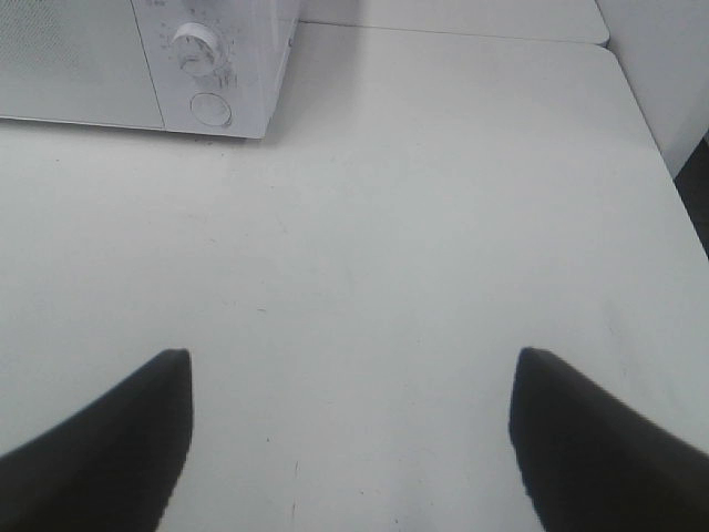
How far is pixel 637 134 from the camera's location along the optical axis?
22.52 inches

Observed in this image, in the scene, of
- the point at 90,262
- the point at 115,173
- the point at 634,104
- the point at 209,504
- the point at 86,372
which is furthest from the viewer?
the point at 634,104

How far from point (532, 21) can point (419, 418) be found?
0.560 meters

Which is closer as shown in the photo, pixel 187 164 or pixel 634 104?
pixel 187 164

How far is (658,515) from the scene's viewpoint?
0.070m

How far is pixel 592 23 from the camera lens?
28.15 inches

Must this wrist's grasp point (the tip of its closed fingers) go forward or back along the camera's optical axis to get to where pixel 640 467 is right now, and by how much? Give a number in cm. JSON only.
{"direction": "back", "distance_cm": 4.5}

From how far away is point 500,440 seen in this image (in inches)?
13.99

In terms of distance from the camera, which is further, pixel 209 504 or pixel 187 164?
pixel 187 164

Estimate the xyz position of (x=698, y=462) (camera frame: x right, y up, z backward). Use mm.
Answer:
(47, -30, -76)

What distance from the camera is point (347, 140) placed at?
1.788ft

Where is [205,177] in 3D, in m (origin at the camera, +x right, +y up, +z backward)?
(-0.135, 0.060, -0.501)

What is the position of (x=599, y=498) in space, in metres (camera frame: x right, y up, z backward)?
(0.038, -0.039, -0.086)

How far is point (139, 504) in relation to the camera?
0.092 metres

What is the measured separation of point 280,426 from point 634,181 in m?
0.395

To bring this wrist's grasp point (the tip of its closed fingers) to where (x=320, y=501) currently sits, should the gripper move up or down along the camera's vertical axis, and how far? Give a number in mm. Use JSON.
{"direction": "down", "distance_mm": 120}

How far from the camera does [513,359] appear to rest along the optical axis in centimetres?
39.3

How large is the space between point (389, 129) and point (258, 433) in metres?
0.328

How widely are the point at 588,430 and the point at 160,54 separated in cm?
45.2

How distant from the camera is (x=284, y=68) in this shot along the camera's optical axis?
0.579 meters

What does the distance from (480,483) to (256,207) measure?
278 millimetres

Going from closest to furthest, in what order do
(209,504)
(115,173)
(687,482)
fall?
(687,482), (209,504), (115,173)

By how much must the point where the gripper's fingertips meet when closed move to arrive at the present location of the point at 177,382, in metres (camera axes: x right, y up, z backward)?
(-0.034, 0.004, 0.013)

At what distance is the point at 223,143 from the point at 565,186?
326 millimetres

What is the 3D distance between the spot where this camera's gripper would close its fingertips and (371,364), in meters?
0.271

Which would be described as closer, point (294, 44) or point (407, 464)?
point (407, 464)

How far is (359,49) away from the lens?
65.2cm
